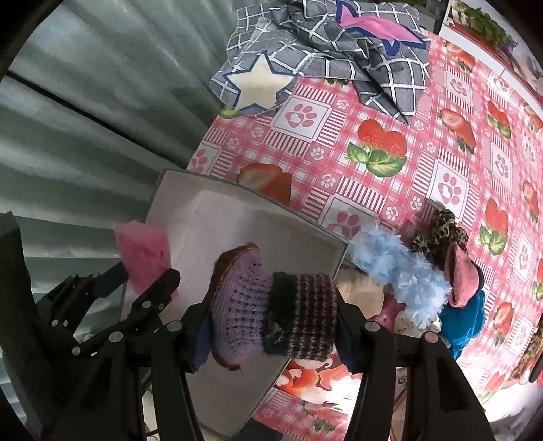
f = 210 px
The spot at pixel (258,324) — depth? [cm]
9
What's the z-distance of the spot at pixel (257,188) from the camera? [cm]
26
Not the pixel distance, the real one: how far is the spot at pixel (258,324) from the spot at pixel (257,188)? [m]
0.20
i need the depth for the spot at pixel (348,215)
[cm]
24
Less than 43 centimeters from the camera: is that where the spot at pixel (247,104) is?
Yes.
